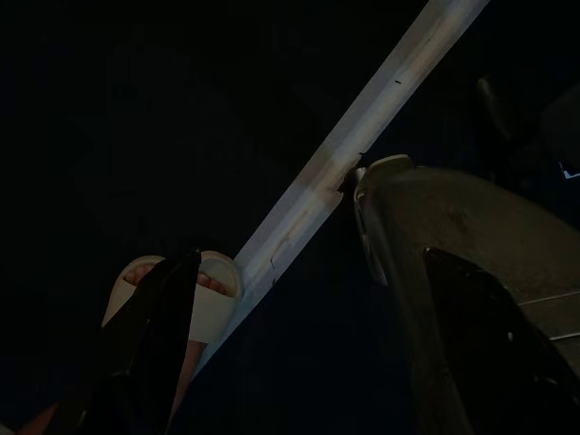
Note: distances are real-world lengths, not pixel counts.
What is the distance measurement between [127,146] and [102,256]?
159 mm

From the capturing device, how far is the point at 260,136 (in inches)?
20.98

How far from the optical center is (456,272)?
0.302ft

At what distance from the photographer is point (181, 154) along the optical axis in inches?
20.88

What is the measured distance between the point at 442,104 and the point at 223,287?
398mm

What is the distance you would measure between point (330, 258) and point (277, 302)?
101 mm

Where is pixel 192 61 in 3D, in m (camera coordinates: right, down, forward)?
(-0.131, -0.209, 0.517)

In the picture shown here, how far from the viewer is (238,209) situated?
0.544m

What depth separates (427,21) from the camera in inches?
20.59

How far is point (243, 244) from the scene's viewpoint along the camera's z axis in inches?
21.64

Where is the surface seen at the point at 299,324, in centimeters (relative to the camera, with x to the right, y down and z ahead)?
(1.4, 15.9, 57.0)

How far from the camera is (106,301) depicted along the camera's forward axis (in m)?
0.548

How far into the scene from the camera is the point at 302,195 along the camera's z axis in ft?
1.786

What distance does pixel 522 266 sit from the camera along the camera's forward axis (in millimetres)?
112

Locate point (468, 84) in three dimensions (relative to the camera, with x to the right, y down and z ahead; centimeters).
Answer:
(25.3, -18.9, 54.3)

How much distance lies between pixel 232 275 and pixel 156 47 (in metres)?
0.323

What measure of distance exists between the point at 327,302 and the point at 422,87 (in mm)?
333

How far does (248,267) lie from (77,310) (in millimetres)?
252
